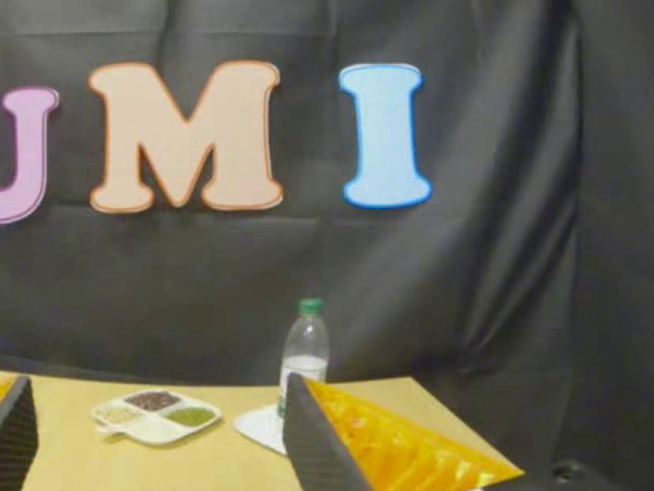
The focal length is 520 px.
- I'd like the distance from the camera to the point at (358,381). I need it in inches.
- 38.0 inches
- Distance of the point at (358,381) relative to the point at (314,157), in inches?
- 19.0 inches
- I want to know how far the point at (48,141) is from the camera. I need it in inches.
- 34.0 inches
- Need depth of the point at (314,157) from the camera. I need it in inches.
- 37.4 inches
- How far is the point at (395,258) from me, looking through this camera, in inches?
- 38.1 inches
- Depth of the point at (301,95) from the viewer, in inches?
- 36.9 inches
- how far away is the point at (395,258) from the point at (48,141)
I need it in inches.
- 27.5 inches
